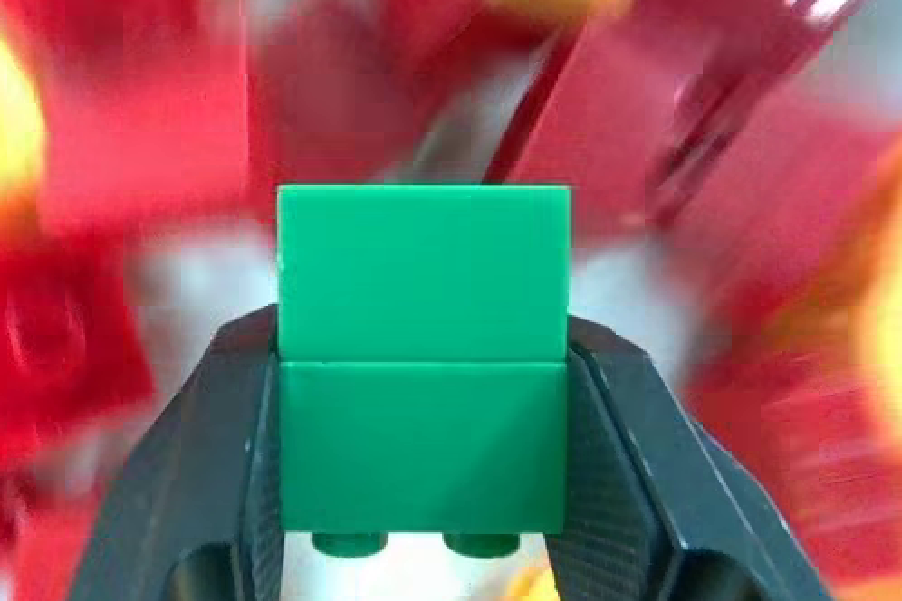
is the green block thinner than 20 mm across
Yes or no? No.
